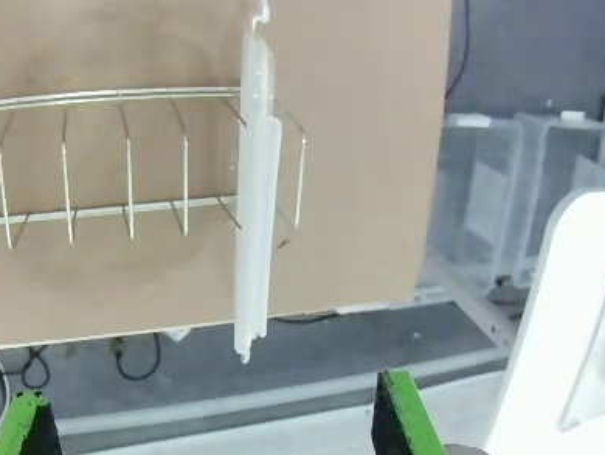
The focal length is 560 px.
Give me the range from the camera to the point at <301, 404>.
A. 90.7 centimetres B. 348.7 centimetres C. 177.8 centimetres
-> C.
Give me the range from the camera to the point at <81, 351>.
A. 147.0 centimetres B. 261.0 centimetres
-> A.
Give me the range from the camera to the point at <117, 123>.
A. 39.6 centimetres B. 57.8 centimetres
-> A.
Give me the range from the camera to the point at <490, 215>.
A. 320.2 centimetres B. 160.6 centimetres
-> B.
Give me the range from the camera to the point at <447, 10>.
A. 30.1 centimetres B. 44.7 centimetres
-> B.
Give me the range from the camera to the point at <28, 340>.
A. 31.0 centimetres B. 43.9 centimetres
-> B.
